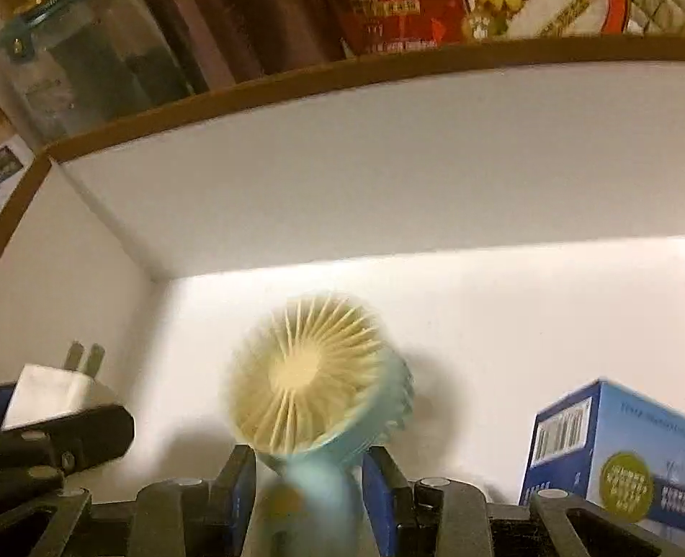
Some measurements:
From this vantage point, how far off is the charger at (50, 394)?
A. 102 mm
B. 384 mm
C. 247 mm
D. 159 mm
D
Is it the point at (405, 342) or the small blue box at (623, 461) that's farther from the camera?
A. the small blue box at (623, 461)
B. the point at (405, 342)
B
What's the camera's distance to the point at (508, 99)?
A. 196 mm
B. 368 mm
A
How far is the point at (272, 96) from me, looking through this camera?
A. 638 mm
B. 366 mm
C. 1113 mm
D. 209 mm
D
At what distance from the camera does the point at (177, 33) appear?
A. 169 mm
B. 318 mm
B
